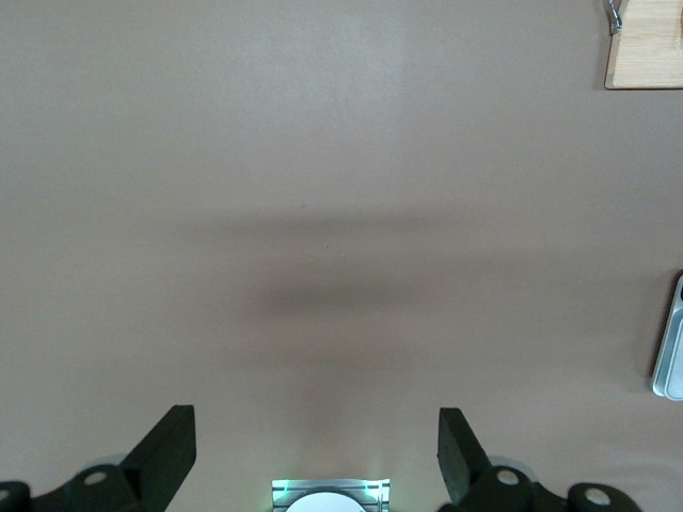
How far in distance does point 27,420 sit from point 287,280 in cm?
46.4

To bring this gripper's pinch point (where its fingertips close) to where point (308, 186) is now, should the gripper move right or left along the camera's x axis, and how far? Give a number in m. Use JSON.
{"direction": "left", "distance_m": 0.035}

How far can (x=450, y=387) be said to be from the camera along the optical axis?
24.73 inches

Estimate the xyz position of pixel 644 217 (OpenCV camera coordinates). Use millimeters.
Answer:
(404, -59, 553)

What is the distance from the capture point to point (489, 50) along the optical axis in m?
0.48

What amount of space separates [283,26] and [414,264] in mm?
333

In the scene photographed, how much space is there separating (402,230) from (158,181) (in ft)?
1.05

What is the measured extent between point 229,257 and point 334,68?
0.893 ft

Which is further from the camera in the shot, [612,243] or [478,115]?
[612,243]

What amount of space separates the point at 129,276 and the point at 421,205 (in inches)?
15.85

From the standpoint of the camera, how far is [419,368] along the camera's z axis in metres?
0.62

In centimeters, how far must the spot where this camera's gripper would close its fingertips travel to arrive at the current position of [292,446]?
54.8

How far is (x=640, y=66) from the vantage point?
1.610 feet

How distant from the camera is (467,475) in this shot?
0.374ft

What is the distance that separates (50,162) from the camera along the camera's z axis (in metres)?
0.51

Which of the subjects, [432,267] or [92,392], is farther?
[92,392]

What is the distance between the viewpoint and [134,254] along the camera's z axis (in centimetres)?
54.8

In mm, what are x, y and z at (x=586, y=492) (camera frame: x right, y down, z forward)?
(57, 55, 97)

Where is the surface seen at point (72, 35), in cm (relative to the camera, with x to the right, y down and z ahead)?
(-31.0, -25.6, 46.6)

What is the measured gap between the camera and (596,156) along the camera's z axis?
20.72 inches

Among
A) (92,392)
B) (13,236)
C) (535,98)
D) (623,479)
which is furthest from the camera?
(623,479)

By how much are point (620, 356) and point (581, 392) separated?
3.11 inches

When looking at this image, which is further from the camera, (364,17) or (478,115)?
(478,115)

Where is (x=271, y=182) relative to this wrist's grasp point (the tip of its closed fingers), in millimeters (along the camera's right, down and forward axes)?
(-82, -161, 360)

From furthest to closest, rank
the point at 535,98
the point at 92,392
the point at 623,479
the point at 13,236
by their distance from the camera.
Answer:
the point at 623,479
the point at 92,392
the point at 13,236
the point at 535,98

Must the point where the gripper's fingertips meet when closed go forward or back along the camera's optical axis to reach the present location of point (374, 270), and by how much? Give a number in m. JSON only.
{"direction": "forward", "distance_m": 0.401}

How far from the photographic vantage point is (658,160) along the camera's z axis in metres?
0.53
